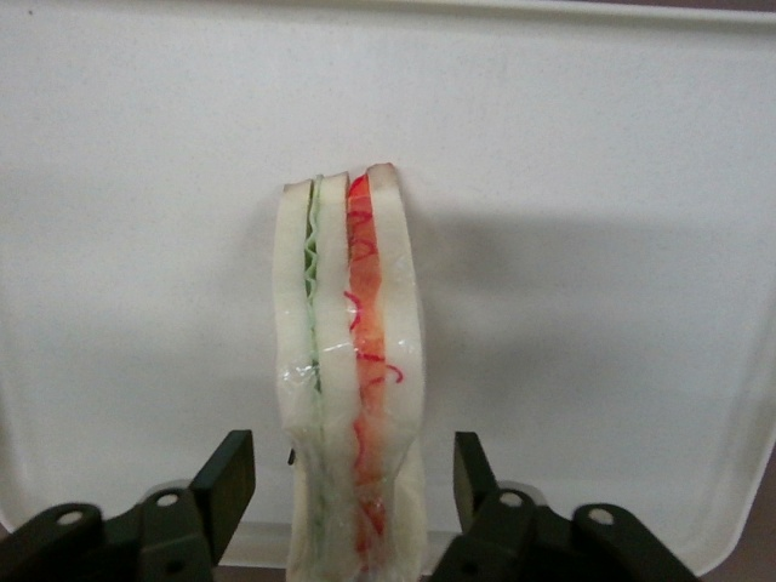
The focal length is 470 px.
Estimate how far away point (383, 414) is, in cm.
14.0
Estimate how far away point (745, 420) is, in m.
0.23
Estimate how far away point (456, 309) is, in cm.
21.1
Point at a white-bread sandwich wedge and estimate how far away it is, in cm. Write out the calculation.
Position in the image: (353, 365)
Edge pixels: (276, 377), (424, 371)
Size in pixels = √((424 - 276)² + (377 - 371)²) = 148 px
Actual size ≈ 4.6 cm
Depth = focal length × actual size / size in pixels = 470 × 4.6 / 148 = 14.6 cm
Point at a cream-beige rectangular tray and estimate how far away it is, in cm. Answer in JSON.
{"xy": [582, 159], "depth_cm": 19.0}
